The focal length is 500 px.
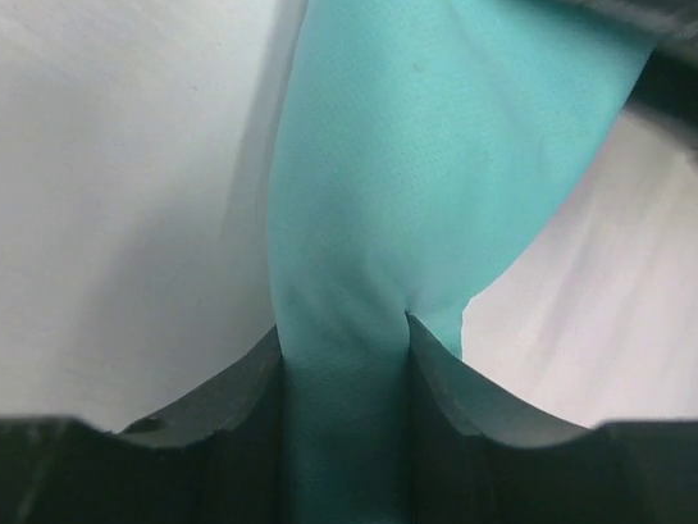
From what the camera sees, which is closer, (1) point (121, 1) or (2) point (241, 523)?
(2) point (241, 523)

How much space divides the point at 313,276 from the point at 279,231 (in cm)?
1.5

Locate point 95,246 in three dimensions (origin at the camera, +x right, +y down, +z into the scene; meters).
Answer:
(-0.061, -0.004, 0.119)

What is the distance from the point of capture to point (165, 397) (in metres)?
0.138

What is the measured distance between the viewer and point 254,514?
76mm

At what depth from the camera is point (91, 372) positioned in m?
0.125

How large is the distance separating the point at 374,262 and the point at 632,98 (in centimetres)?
10.1

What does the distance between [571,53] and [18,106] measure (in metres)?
0.144

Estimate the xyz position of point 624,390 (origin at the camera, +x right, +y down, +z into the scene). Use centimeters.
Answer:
(20.0, 9.3, 35.7)

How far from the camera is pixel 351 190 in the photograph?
0.125 metres

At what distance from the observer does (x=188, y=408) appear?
8.2cm

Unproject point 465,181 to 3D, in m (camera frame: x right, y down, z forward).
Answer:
(0.033, -0.023, 0.143)

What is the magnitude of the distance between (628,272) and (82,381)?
0.303 meters

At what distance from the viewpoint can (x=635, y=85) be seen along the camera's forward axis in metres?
0.154

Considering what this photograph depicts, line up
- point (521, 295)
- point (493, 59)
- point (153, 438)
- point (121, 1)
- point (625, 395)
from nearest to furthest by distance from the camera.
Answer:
point (153, 438), point (121, 1), point (493, 59), point (521, 295), point (625, 395)

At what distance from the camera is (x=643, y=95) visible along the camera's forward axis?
6.08 inches

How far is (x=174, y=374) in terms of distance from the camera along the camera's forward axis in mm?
138

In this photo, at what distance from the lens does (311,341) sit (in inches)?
4.73

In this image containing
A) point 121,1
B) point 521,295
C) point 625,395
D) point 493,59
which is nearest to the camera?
point 121,1

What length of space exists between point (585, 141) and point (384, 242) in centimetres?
7.9

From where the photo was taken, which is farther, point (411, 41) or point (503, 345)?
point (503, 345)

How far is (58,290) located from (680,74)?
0.183 metres

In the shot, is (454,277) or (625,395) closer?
(454,277)
